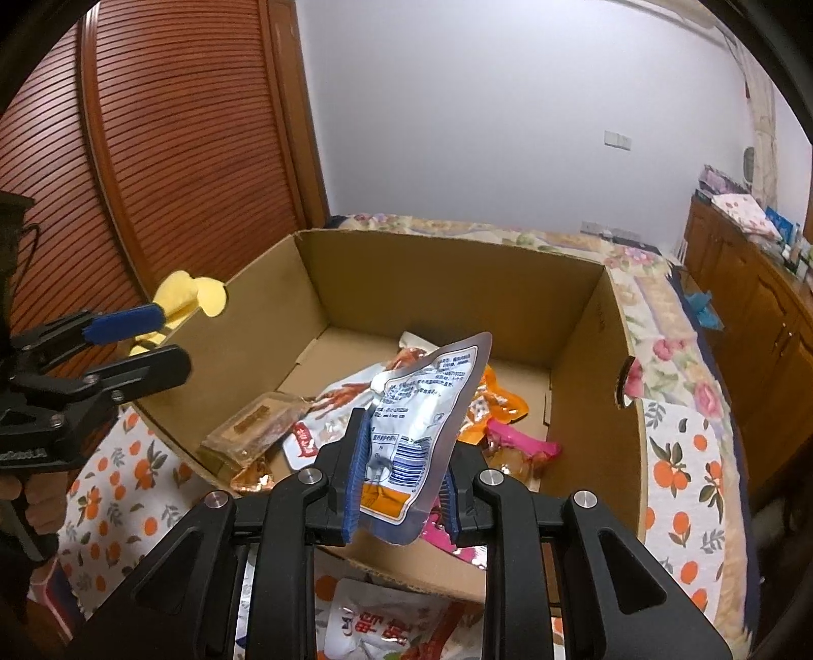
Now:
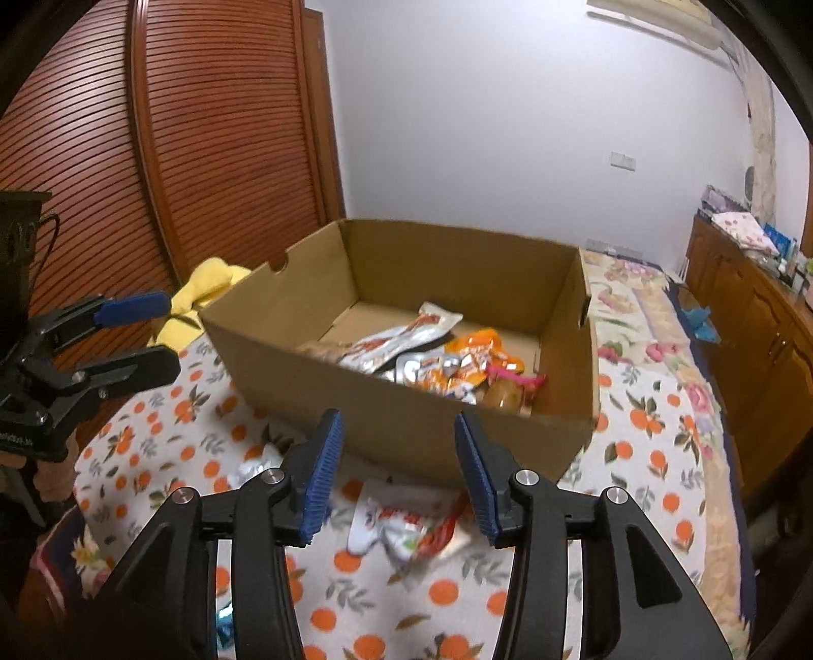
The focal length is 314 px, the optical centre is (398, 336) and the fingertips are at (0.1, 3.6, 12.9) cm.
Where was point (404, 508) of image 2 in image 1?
[385, 616]
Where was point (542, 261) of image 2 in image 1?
[557, 280]
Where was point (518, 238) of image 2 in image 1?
[526, 252]
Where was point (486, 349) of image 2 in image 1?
[480, 393]
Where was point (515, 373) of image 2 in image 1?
[520, 428]
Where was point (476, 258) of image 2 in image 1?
[467, 277]
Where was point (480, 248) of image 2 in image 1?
[473, 264]
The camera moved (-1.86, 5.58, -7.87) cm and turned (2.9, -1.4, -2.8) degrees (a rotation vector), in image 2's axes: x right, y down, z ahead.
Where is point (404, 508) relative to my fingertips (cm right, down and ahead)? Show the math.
Match in image 1: (385, 616)
Lens distortion: too large to triangulate
Depth by eye ≈ 21.4 cm
Right of the camera ≈ 0.5 cm
Down from the camera ≈ 13.2 cm
From the fingertips = (right, down, depth) − fingertips = (0.5, 13.2, 21.4) − (0.1, 3.6, 12.9) = (0.4, 9.6, 8.5) cm
Is that point where the fingertips would close? no
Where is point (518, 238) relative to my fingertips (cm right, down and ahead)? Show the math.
Match in image 1: (526, 252)
Lens distortion: too large to triangulate
Depth by eye ≈ 31.2 cm
Right of the camera ≈ 13.1 cm
Down from the camera ≈ -10.6 cm
From the fingertips = (right, down, depth) − fingertips = (13.1, -10.6, 31.2) − (0.1, 3.6, 12.9) = (13.0, -14.2, 18.3) cm
Is that point where the fingertips would close? no
